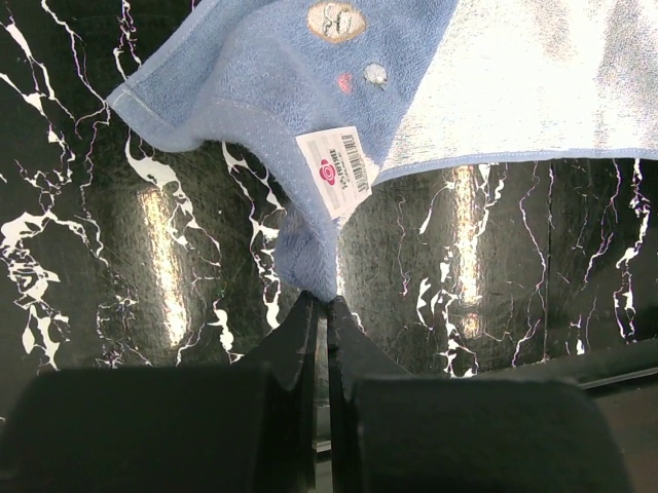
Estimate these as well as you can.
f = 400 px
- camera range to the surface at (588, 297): 317 millimeters.
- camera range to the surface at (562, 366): 325 millimeters.
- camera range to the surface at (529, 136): 273 millimeters.
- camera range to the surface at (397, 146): 250 millimeters.
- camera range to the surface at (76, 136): 224 millimeters.
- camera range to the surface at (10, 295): 232 millimeters.
